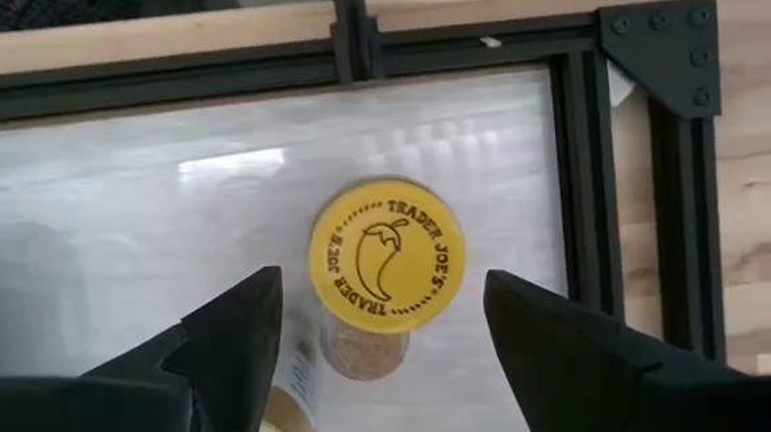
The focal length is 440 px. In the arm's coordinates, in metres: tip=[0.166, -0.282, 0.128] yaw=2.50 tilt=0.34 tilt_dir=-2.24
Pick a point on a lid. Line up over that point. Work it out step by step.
Lid: pixel (386, 240)
Going straight down, the gripper lands at: (380, 268)
Gap right in the picture ≈ 0.002 m
Gap up in the picture ≈ 0.009 m
Picture right, in the arm's axes = (cos(yaw), sin(yaw)) = (cos(2.50), sin(2.50)) = (-0.801, 0.598)
Picture up, in the arm's axes = (-sin(yaw), cos(yaw)) = (-0.598, -0.801)
Move = gap right × picture right + gap up × picture up = 0.002 × (-0.801, 0.598) + 0.009 × (-0.598, -0.801) = (-0.007, -0.006) m
New position = tip + move = (0.166, -0.282) + (-0.007, -0.006) = (0.159, -0.288) m
Length of the move = √((-0.007)² + (-0.006)²) = 0.009 m
Already lined up (within 0.02 m)? 0.009 < 0.02, so yes
